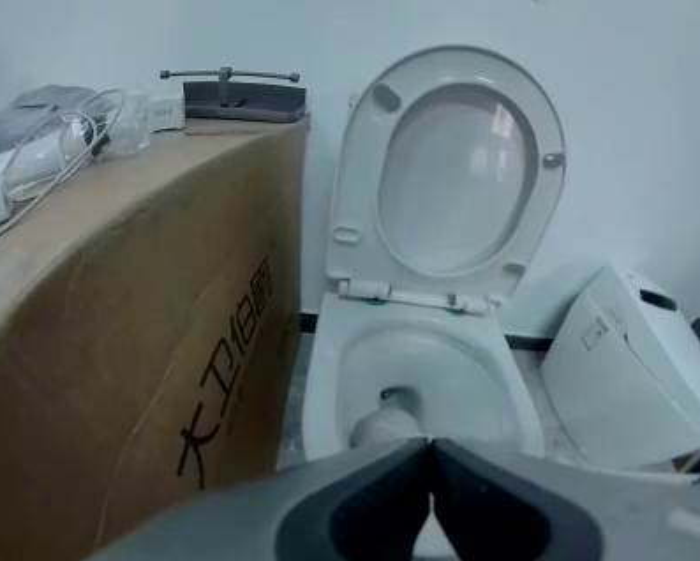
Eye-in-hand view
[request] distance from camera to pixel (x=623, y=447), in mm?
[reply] 421 millimetres
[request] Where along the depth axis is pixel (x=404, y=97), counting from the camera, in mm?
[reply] 315 millimetres
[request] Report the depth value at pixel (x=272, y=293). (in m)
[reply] 0.515 metres
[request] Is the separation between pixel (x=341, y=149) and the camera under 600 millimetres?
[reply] yes
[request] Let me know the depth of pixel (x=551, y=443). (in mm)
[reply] 613 millimetres
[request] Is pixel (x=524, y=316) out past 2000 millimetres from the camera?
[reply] no
